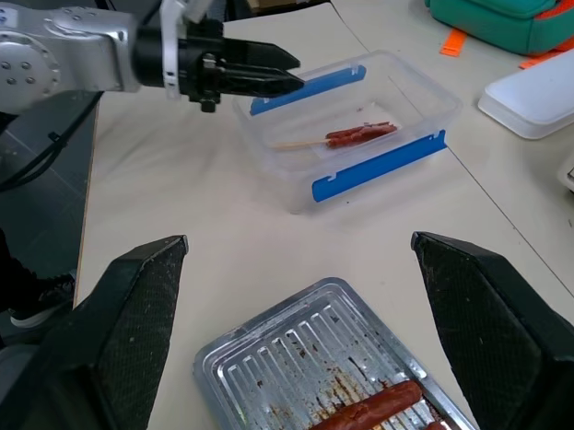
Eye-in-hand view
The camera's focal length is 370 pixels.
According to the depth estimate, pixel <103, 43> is 25.9 cm from the camera.
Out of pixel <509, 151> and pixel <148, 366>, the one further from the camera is pixel <509, 151>.
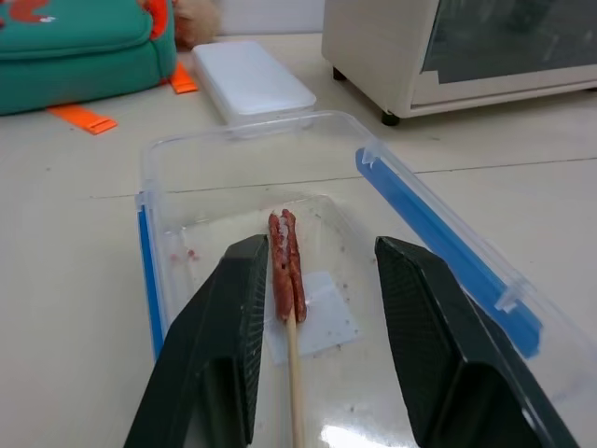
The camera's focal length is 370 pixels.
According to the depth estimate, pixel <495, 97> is 32.3 cm from the camera.
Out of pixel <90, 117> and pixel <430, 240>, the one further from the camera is pixel <90, 117>.
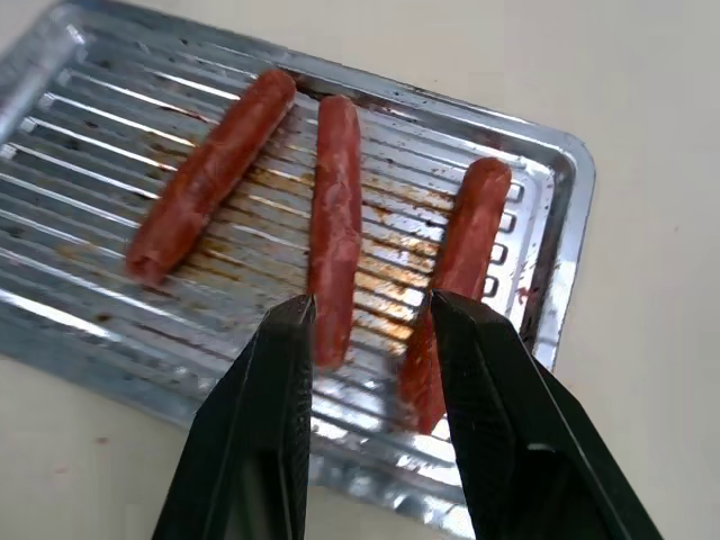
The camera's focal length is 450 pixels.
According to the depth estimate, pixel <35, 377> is 15.6 cm from the camera.
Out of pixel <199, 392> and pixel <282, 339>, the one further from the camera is pixel <199, 392>.
